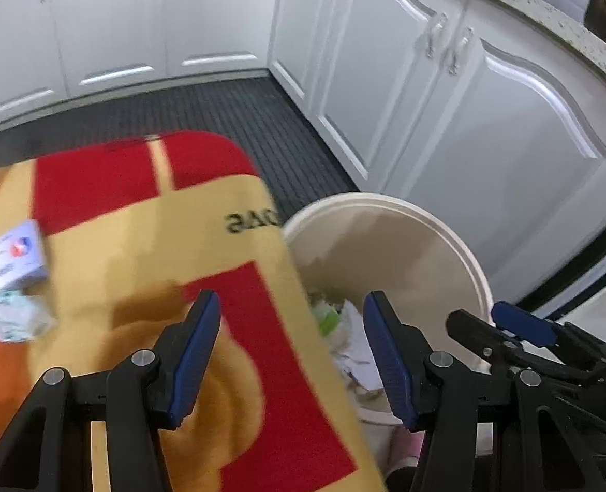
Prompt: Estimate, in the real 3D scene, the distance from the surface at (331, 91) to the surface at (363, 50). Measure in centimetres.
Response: 21.4 centimetres

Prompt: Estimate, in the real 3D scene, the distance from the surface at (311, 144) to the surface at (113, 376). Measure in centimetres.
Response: 113.5 centimetres

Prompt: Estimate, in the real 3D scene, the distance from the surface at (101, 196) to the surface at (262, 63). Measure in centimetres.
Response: 133.7 centimetres

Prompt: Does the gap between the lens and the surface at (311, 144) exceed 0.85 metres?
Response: yes

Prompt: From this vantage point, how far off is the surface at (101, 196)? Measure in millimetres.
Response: 227 millimetres

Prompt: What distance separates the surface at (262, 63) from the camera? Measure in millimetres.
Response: 1298 millimetres

